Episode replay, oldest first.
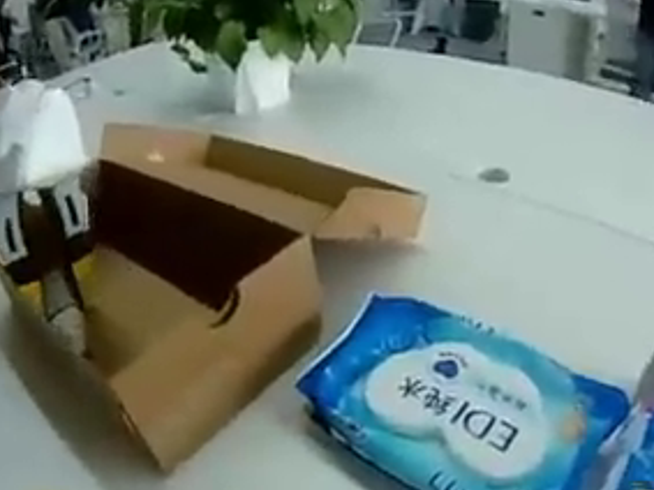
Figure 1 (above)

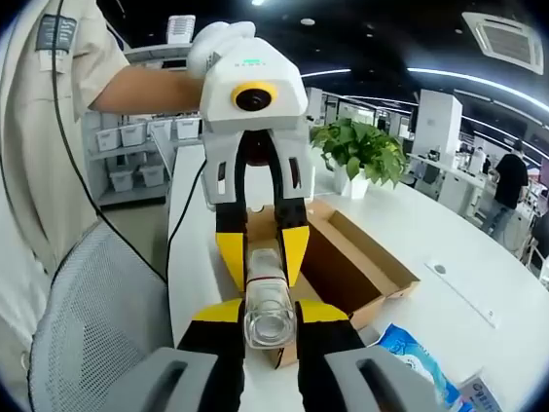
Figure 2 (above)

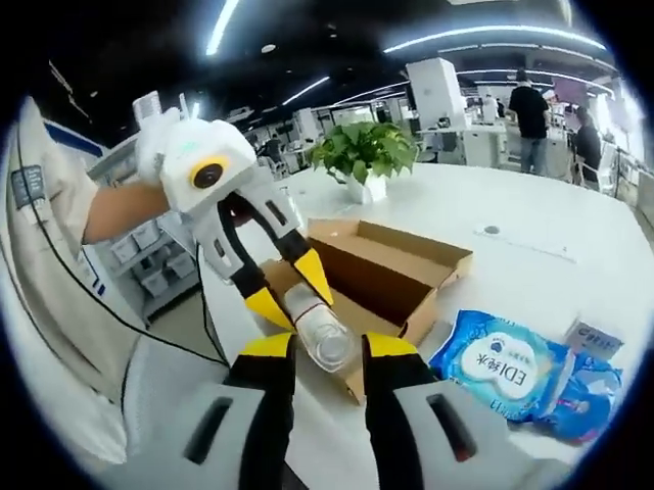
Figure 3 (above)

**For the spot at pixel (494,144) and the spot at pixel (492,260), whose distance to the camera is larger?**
spot at pixel (494,144)

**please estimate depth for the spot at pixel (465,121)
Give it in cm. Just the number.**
268.1

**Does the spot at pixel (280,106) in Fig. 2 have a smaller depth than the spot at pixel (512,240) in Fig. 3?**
Yes

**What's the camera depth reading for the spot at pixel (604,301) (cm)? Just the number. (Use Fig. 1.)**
36.2

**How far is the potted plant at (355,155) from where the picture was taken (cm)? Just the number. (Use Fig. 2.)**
64.7

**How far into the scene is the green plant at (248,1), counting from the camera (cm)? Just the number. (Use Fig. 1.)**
68.0

